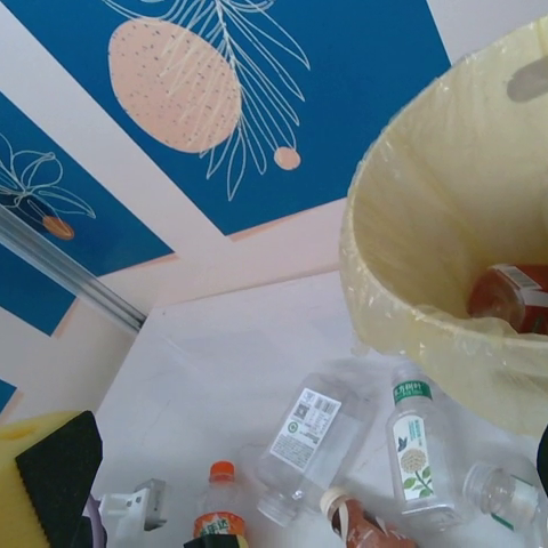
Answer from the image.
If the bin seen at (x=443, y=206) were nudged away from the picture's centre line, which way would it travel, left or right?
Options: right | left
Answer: right
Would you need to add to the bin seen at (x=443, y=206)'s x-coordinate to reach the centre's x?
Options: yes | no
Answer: no
